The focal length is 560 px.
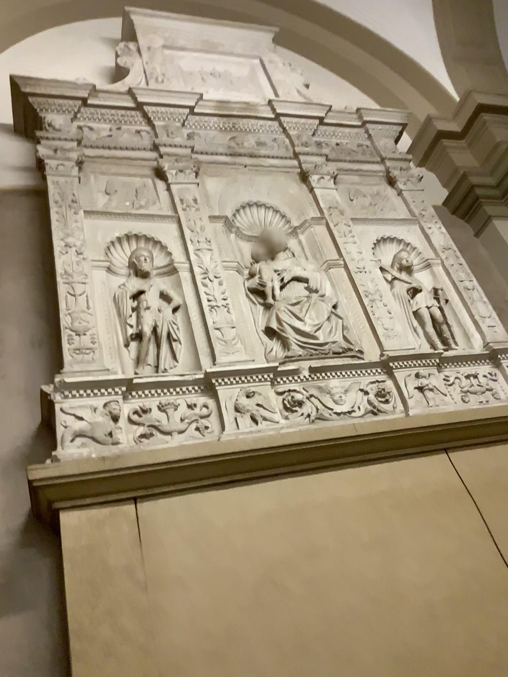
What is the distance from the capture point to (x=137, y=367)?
2164mm

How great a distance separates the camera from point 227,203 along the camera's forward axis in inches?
114

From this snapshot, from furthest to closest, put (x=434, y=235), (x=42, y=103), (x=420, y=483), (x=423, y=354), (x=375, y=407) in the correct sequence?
1. (x=434, y=235)
2. (x=42, y=103)
3. (x=423, y=354)
4. (x=375, y=407)
5. (x=420, y=483)

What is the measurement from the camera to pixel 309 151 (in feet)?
10.7

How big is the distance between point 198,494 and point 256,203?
1.66 metres

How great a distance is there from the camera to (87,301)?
2.22 m

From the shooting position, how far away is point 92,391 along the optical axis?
6.36 feet

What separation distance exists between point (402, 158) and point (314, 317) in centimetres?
152

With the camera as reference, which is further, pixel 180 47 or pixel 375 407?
pixel 180 47

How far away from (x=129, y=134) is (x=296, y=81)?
126 cm

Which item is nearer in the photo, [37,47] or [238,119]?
[238,119]

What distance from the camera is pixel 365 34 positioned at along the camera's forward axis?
406 centimetres

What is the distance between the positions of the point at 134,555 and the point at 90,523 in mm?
165

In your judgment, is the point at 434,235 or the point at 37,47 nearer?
the point at 434,235

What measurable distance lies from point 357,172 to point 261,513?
2.21 m

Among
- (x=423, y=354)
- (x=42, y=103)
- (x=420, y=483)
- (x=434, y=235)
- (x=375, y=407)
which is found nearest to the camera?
(x=420, y=483)

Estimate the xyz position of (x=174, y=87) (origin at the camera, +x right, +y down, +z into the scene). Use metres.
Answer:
(-0.46, -1.43, 3.24)

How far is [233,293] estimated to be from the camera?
2.49 m

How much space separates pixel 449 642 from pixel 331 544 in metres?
0.46

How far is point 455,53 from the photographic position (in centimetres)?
400

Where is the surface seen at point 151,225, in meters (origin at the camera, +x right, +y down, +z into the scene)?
(-0.49, -0.52, 2.63)

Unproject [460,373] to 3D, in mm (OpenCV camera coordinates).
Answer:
(920, 162, 2527)

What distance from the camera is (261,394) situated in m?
2.17
